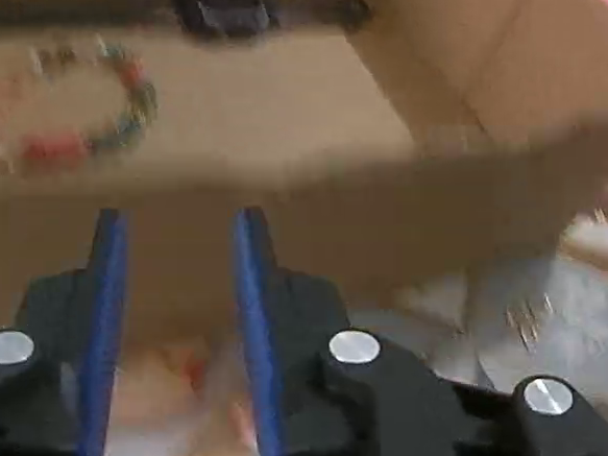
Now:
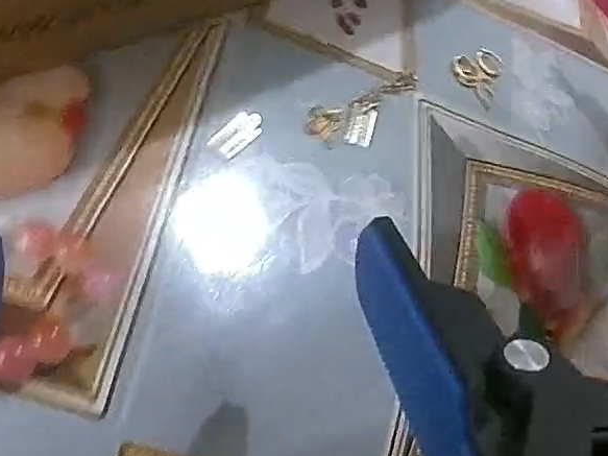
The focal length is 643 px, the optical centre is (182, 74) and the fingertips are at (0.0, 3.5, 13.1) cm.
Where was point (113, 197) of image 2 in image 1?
[221, 432]
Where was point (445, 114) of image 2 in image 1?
[490, 358]
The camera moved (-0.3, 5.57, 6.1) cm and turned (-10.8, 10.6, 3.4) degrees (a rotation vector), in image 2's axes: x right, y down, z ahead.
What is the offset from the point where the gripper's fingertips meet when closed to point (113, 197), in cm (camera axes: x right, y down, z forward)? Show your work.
In image 1: (221, 432)
Lens distortion: too large to triangulate
Estimated depth ~ 16.4 cm
Right of the camera = (x - centre x) * depth / focal length = (113 - 182) * 16.4 / 643 = -1.8 cm
Down from the camera = (y - centre y) * depth / focal length = (197 - 74) * 16.4 / 643 = 3.1 cm
From the fingertips = (right, down, depth) - fingertips = (-1.8, 3.1, 16.4) - (0.0, 3.5, 13.1) = (-1.8, -0.4, 3.3) cm
Between the fingers? no
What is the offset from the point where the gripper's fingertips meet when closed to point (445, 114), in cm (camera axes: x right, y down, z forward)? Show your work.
In image 1: (490, 358)
Lens distortion: too large to triangulate
Estimated depth ~ 22.3 cm
Right of the camera ~ 9.7 cm
Down from the camera ~ 1.5 cm
From the fingertips = (right, down, depth) - fingertips = (9.7, 1.5, 22.3) - (0.0, 3.5, 13.1) = (9.7, -2.0, 9.2) cm
Between the fingers? no
